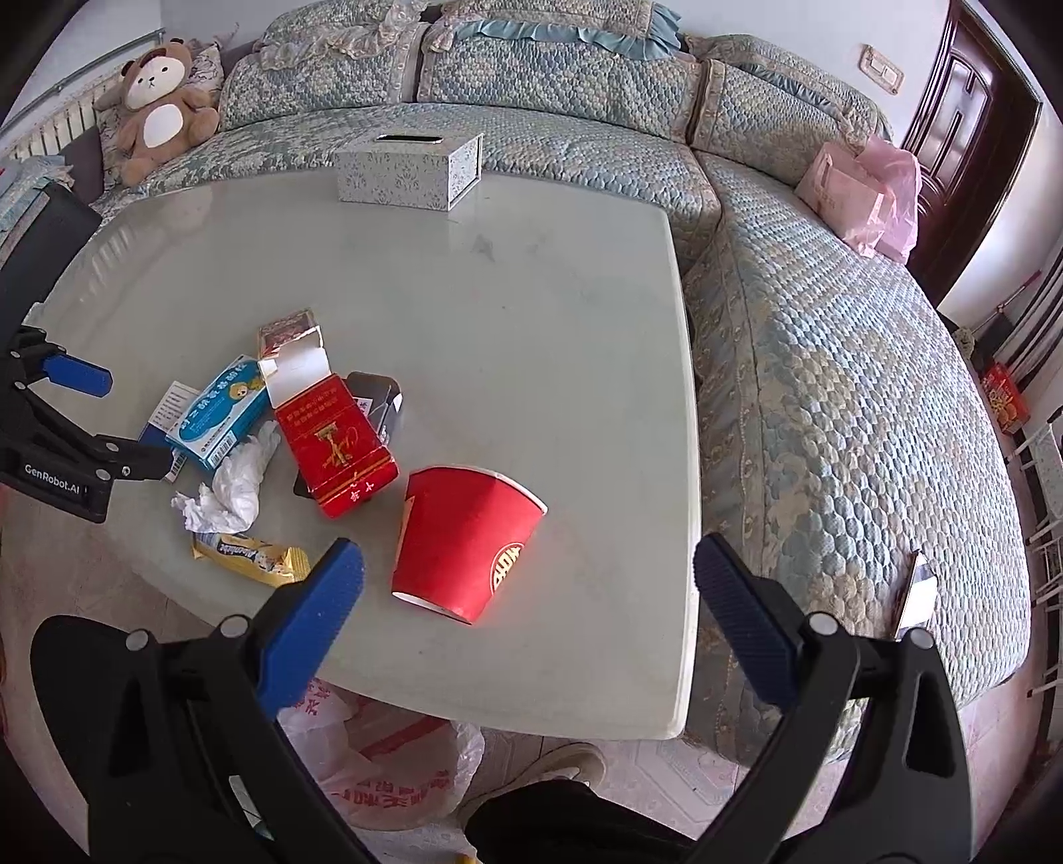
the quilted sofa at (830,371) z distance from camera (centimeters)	48.8
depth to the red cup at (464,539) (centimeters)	21.6
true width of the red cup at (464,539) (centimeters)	7.2
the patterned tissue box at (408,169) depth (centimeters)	44.0
